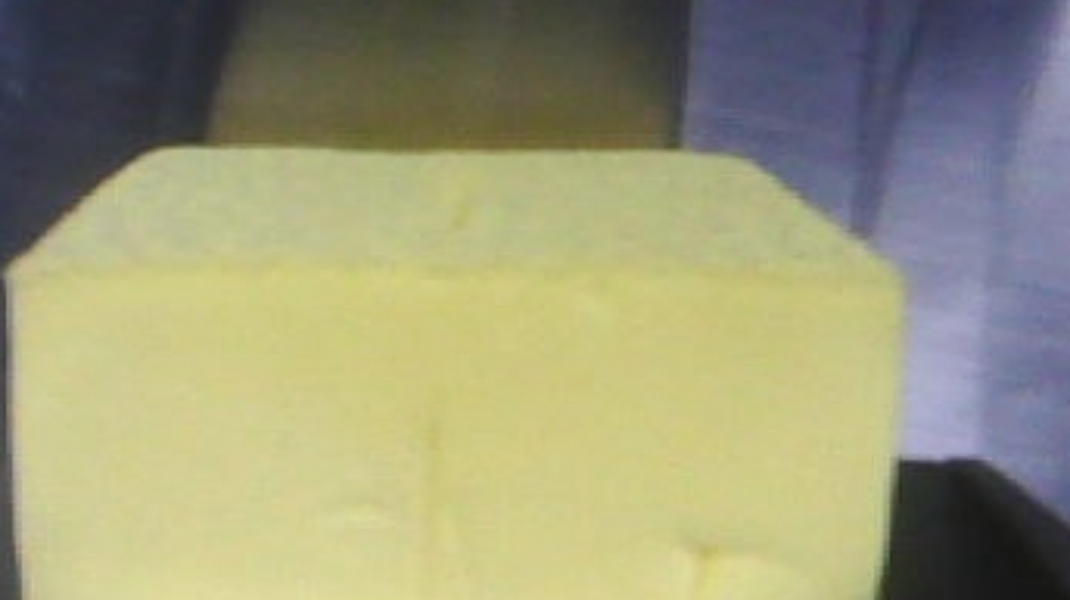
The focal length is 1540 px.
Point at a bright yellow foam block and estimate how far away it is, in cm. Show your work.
Position in the image: (455, 477)
Edge pixels: (23, 550), (881, 550)
Apparent size = 881 - 23 = 858 px
Actual size: about 4.9 cm
Distance = focal length * actual size / apparent size = 1540 * 4.9 / 858 = 8.8 cm
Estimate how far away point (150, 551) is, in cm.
8.6
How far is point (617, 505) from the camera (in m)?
0.09
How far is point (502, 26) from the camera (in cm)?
14.7
